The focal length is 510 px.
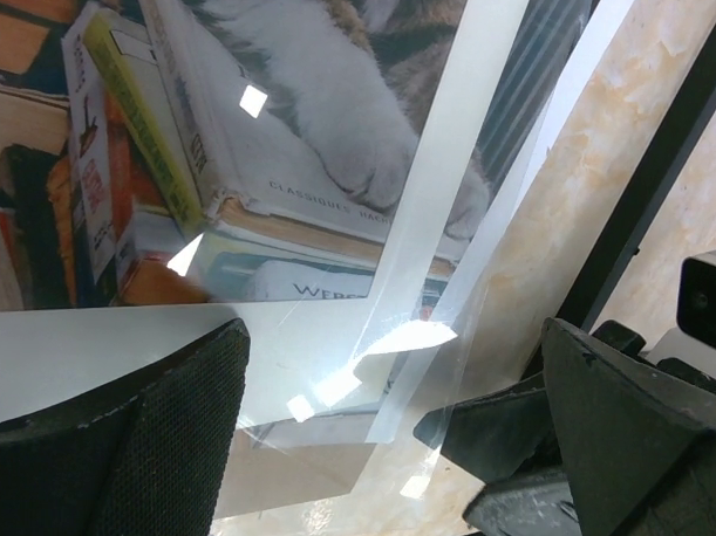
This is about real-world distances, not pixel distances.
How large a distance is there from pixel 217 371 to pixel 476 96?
116 mm

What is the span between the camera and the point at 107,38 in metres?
0.103

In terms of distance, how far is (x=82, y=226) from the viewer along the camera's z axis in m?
0.117

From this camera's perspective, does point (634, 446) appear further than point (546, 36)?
No

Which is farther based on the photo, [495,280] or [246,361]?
[495,280]

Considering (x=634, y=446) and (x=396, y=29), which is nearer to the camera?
(x=634, y=446)

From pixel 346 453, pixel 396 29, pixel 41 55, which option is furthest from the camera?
pixel 346 453

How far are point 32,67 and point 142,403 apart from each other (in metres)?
0.067

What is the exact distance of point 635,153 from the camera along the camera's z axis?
0.797ft

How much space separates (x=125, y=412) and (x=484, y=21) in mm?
142

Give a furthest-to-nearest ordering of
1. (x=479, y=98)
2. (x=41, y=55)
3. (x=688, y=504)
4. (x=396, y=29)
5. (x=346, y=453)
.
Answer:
(x=346, y=453) → (x=479, y=98) → (x=396, y=29) → (x=41, y=55) → (x=688, y=504)

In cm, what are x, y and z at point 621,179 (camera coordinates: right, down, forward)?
(13.4, -4.5, 24.7)

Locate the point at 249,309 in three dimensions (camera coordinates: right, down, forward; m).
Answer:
(-0.032, 0.012, 0.154)

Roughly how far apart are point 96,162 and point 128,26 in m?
0.029

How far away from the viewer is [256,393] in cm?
17.2

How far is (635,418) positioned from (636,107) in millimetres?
188

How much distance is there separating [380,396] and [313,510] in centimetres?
6.4

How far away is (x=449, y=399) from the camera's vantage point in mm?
250

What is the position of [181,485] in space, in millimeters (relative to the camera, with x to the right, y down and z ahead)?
(-35, 44, 104)

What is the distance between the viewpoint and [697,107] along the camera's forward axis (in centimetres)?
23.2

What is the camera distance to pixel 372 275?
17.6 centimetres

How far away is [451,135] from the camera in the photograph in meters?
0.166

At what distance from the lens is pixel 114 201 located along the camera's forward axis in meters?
0.119
